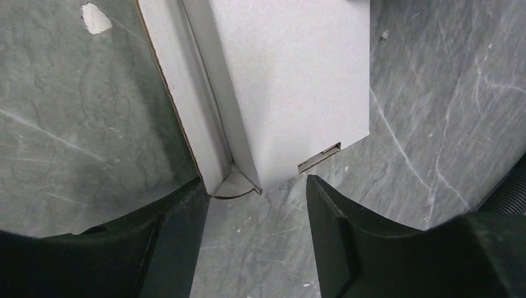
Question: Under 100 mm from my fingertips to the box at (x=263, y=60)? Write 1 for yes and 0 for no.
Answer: 1

